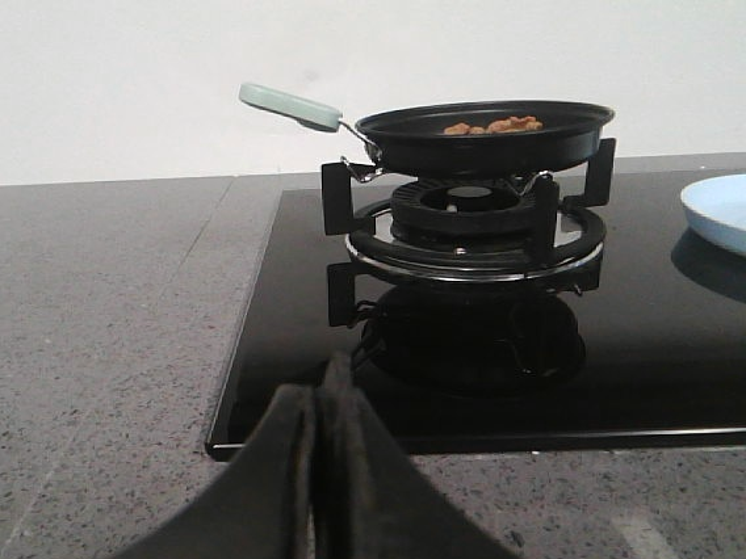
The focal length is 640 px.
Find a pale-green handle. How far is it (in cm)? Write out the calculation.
Position in the image: (289, 106)
Edge pixels: (239, 90), (345, 125)
Size in the image = sqrt((345 - 239)**2 + (125 - 90)**2) = 112 px
Real size ~ 6.8 cm
Depth = focal length * real size / size in the image = 640 * 6.8 / 112 = 38.9 cm
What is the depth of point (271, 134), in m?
0.707
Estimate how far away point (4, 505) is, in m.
0.233
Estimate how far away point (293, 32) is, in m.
0.666
